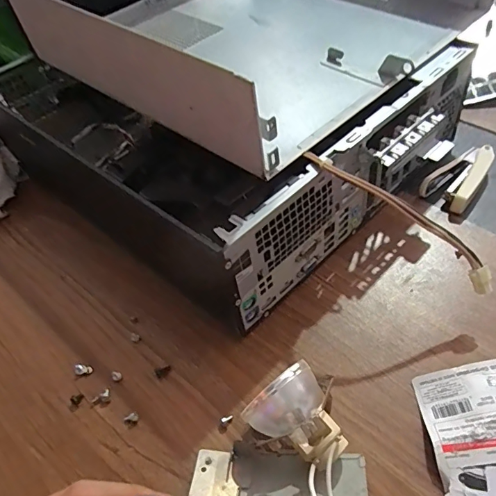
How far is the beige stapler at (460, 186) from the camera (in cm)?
42.9
